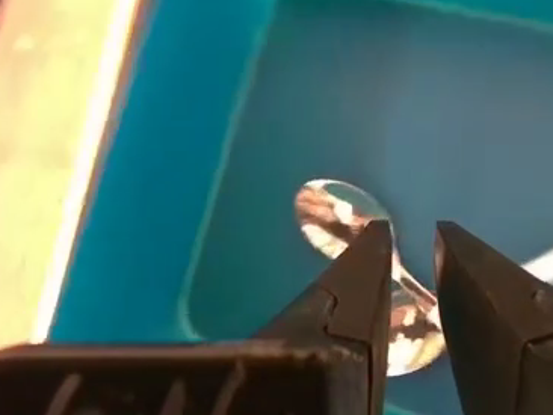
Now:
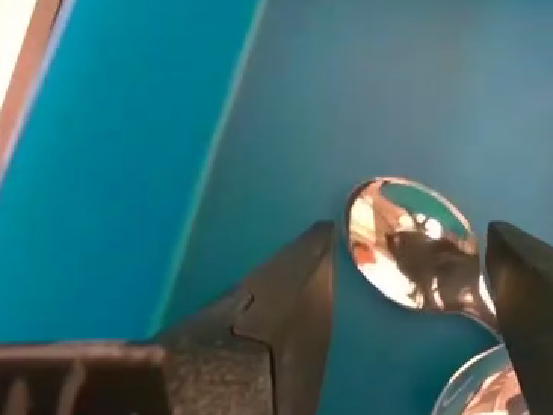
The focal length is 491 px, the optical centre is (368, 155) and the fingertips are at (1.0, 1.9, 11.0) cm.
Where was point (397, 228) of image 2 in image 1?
[339, 215]
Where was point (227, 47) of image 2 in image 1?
[230, 93]
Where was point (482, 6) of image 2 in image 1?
[402, 53]
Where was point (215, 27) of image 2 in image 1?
[220, 83]
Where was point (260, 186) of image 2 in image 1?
[252, 184]
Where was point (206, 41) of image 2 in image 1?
[213, 93]
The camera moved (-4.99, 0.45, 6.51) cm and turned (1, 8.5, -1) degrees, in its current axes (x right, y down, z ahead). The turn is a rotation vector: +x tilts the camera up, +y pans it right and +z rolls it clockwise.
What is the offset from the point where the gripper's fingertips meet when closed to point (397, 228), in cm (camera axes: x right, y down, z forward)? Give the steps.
Same point in image 1: (339, 215)
Lens distortion: small
With the camera's turn undone = (339, 215) rotated by (-1, -8.5, 1) degrees = (263, 224)
Shift in x = 263 - 397 = -134 px
Pixels from centre = 263 - 368 = -105 px
Depth = (focal length * move right - pixels from centre * move ahead) / shift = (491 * (-4.99) - (-105) * 6.51) / (-134) = (-2450.09 - (-683.55)) / (-134) = -1766.54 / (-134) = 13.2 cm
Right of the camera = (x - centre x) * depth / focal length = (397 - 368) * 13.2 / 491 = 0.8 cm
Down from the camera = (y - centre y) * depth / focal length = (228 - 155) * 13.2 / 491 = 2.0 cm
From the fingertips = (right, down, depth) - fingertips = (0.8, 2.0, 13.2) - (1.0, 1.9, 11.0) = (-0.2, 0.1, 2.2) cm
Between the fingers? no
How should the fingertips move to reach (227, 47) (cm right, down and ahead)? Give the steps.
Same point in image 1: (230, 93)
Lens distortion: small
With the camera's turn undone = (230, 93) rotated by (-1, -8.5, 1) degrees = (149, 95)
Shift in x = 149 - 227 = -78 px
Pixels from centre = 149 - 368 = -219 px
Depth = (focal length * move right - pixels from centre * move ahead) / shift = (491 * (-4.99) - (-219) * 6.51) / (-78) = (-2450.09 - (-1425.69)) / (-78) = -1024.4 / (-78) = 13.1 cm
Right of the camera = (x - centre x) * depth / focal length = (227 - 368) * 13.1 / 491 = -3.8 cm
Down from the camera = (y - centre y) * depth / focal length = (47 - 155) * 13.1 / 491 = -2.9 cm
From the fingertips = (right, down, depth) - fingertips = (-3.8, -2.9, 13.1) - (1.0, 1.9, 11.0) = (-4.8, -4.8, 2.1) cm
Between the fingers? no
